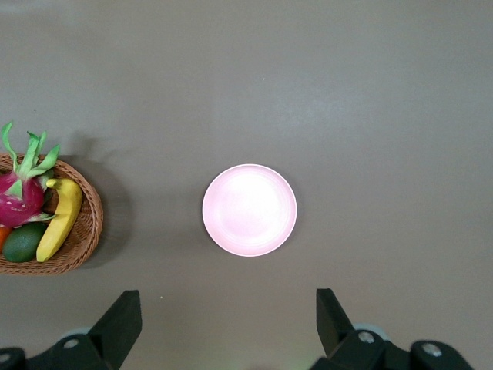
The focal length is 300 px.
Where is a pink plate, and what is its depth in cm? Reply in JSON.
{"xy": [249, 207], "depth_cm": 63.2}
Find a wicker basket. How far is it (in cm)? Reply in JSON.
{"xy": [81, 242], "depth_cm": 64.3}
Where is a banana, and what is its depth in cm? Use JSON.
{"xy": [69, 192], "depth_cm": 57.5}
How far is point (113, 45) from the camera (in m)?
0.60
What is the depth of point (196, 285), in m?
0.67
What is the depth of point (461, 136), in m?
0.62
